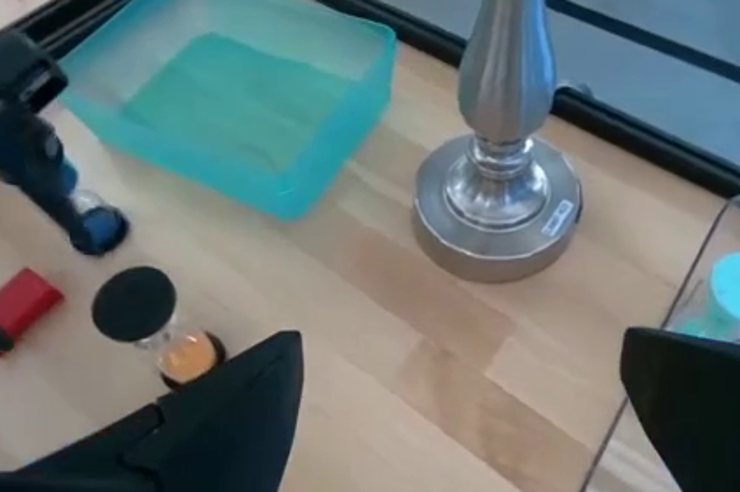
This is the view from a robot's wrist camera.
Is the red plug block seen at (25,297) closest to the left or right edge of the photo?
left
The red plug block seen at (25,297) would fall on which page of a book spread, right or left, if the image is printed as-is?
left
